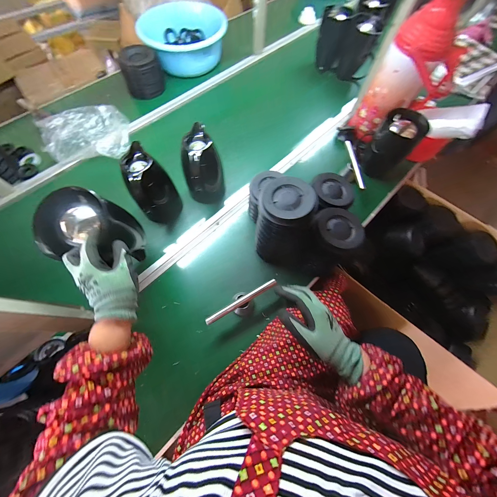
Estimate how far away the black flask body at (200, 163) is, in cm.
63.4
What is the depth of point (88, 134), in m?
0.708
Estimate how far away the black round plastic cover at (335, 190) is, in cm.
55.4
